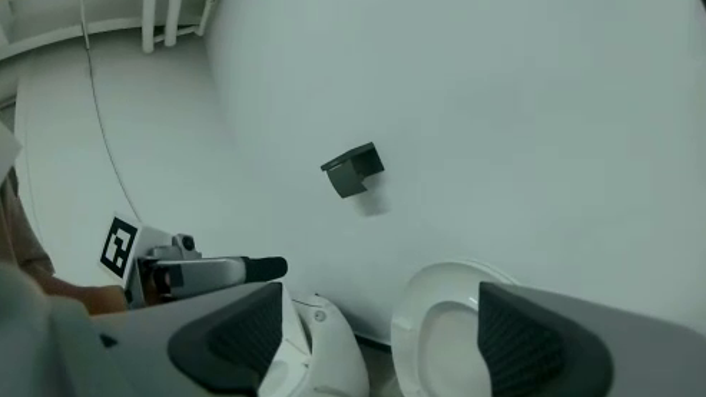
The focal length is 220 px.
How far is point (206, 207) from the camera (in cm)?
116.7
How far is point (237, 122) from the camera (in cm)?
121.3
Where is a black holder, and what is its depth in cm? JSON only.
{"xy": [353, 168], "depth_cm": 62.8}
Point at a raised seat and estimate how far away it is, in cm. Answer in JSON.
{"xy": [441, 347], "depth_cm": 37.3}
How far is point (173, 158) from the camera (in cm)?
107.6
